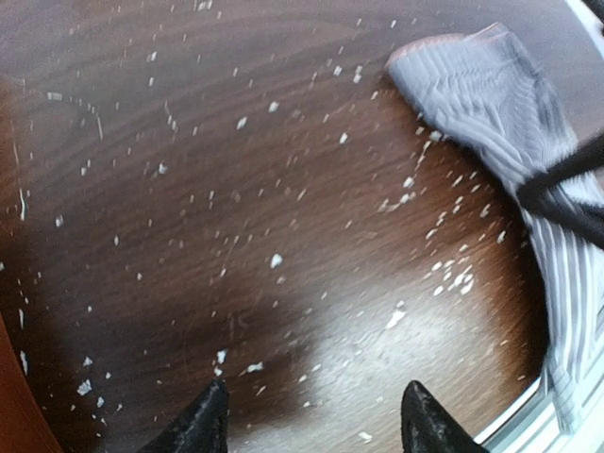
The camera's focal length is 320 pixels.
whats closer to the camera the spot at pixel [174, 431] or the spot at pixel [45, 217]
a) the spot at pixel [45, 217]
b) the spot at pixel [174, 431]
Answer: b
How much deeper does the spot at pixel [174, 215] sit in the image than the spot at pixel [421, 428]?
a) 6 cm
b) 1 cm
c) 2 cm
d) 4 cm
Answer: a
the depth at the spot at pixel [173, 78]?
a) 14 cm
b) 24 cm
Answer: a
Tell me if the spot at pixel [392, 410] is nearer to the camera than 7.3 cm.
a) No
b) Yes
Answer: a
